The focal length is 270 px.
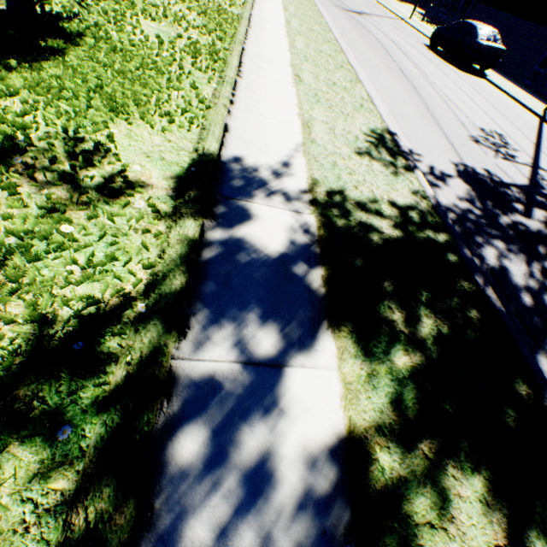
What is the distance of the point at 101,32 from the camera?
507 cm

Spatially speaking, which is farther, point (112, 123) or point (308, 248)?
point (112, 123)

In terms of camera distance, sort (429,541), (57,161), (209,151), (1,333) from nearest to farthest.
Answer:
(429,541), (1,333), (57,161), (209,151)

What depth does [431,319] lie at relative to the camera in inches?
102

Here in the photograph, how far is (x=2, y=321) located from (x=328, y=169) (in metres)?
3.73

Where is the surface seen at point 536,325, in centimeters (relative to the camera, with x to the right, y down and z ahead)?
(301, 59, 313)

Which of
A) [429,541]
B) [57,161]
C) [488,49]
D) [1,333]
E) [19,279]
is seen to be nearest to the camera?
[429,541]

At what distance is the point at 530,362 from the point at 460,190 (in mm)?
3389

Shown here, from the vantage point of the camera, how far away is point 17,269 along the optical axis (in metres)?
1.93

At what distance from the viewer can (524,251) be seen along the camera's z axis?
4094 mm

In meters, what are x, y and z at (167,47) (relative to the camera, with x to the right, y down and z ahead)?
(-2.08, -4.45, 5.39)

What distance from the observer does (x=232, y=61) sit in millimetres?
5590

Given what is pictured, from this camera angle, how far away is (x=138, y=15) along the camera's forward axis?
6055 mm

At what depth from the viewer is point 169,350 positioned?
1815mm

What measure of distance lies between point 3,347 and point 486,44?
20657 mm

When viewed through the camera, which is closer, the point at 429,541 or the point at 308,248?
the point at 429,541

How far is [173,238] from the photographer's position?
2439mm

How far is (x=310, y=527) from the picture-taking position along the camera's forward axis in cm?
145

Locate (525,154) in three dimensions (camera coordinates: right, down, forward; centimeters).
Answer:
(674, -319, 733)

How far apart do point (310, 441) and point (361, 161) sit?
3996 millimetres

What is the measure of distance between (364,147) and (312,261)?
3.07m

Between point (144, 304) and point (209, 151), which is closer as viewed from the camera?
point (144, 304)

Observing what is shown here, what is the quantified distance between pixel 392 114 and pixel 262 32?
15.0 feet
